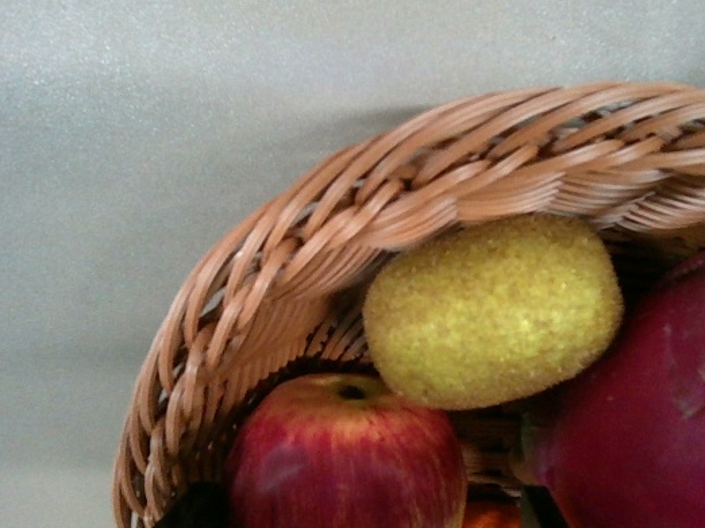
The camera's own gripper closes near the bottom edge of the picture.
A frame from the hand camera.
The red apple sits 44 mm from the gripper's fingertips.
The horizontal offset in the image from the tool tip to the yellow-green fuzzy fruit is 30 mm to the right.
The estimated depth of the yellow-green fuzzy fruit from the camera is 114 mm.
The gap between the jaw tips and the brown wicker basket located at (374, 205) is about 103 mm.
